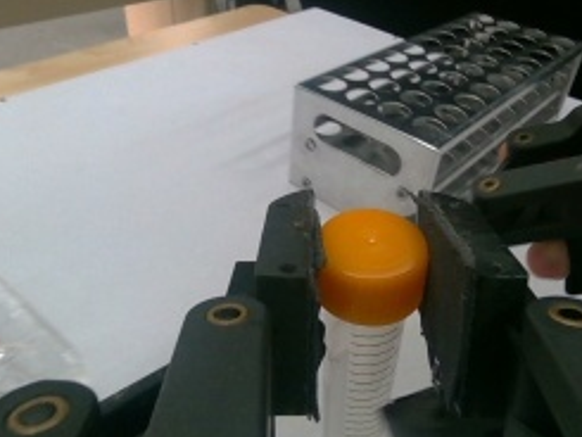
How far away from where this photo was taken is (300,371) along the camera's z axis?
0.08 m

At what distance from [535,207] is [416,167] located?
15.3 centimetres

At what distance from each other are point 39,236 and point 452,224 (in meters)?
0.28

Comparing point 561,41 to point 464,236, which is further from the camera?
point 561,41

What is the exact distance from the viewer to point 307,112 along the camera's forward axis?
32.3 cm

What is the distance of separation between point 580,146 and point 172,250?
22.6 centimetres

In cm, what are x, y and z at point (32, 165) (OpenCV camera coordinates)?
(-17.9, -3.7, 36.5)

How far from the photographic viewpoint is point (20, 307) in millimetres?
177

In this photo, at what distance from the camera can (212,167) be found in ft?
1.23

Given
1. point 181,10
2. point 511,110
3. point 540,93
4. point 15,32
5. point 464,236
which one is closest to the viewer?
point 464,236

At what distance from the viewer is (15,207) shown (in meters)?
0.33

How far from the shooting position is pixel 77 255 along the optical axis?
0.30 m

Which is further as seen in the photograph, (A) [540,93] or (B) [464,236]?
(A) [540,93]

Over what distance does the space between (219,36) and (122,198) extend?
0.30 meters

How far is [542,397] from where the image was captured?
0.07 meters

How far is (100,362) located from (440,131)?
0.21 metres

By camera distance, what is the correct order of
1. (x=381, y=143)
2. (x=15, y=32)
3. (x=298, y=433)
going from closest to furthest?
(x=298, y=433) < (x=381, y=143) < (x=15, y=32)

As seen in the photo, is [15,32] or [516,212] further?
[15,32]

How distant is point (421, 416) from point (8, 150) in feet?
1.21

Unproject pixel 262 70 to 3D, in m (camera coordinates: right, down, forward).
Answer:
(-0.027, -0.145, 0.508)

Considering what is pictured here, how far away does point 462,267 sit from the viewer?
3.10 inches

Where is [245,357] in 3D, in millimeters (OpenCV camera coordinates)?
(-5, 17, 62)

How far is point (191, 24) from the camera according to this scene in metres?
0.65
